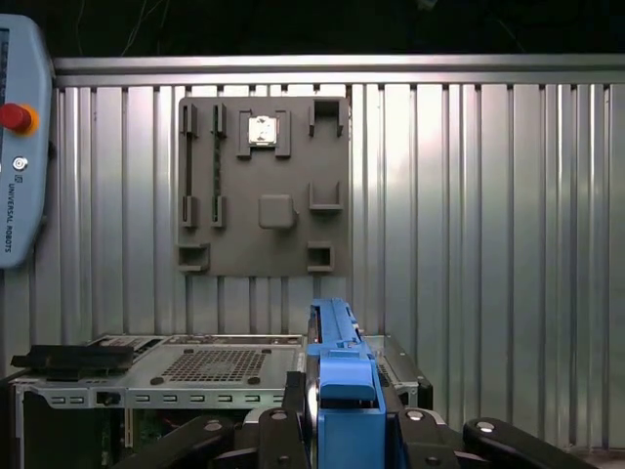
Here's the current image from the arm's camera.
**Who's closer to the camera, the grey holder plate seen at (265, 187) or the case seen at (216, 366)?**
case

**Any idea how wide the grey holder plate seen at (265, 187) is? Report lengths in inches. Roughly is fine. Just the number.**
8

